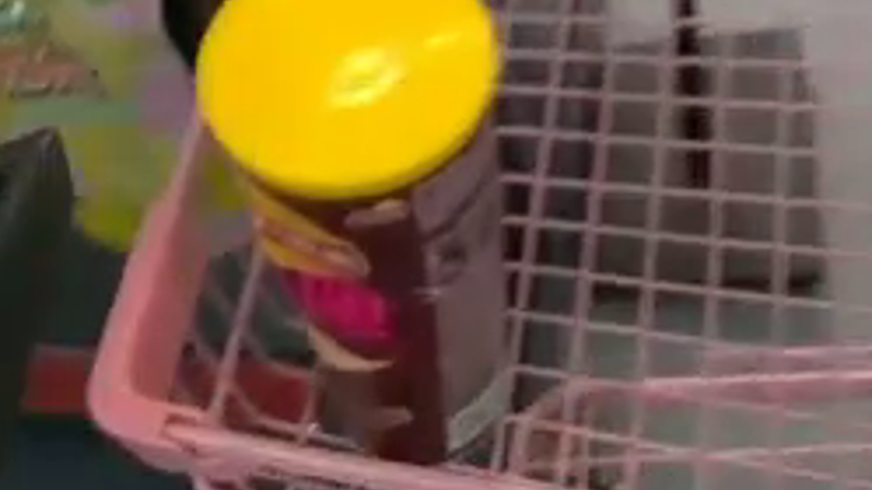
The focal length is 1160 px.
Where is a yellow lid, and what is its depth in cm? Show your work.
Location: (348, 61)
Edges: (204, 73), (499, 73)
Size in the image = 499 - 204 = 295 px
Physical size ≈ 7.1 cm
Depth = focal length · physical size / size in the image = 1160 · 7.1 / 295 = 27.9 cm
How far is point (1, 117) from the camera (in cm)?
60.3
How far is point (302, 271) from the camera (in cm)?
32.7
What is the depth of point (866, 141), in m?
1.205
